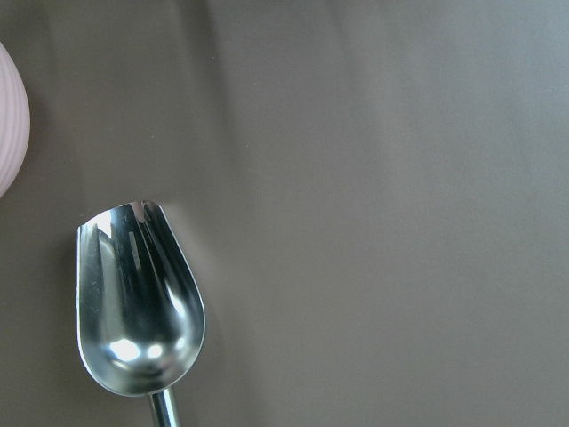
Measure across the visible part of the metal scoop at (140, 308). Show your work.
True span: about 14.7 cm
Edges: (140, 201), (140, 395)
Span in pixels = 395 - 201 = 194 px
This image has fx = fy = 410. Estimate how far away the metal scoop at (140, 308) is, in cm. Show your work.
Distance from the camera = focal length * true span / span in pixels = 410 * 14.7 / 194 = 31.1 cm
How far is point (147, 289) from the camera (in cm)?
32.2
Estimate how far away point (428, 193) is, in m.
0.344
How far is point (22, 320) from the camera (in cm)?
34.5
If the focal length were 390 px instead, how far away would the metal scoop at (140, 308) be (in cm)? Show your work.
Distance from the camera = focal length * true span / span in pixels = 390 * 14.7 / 194 = 29.6 cm
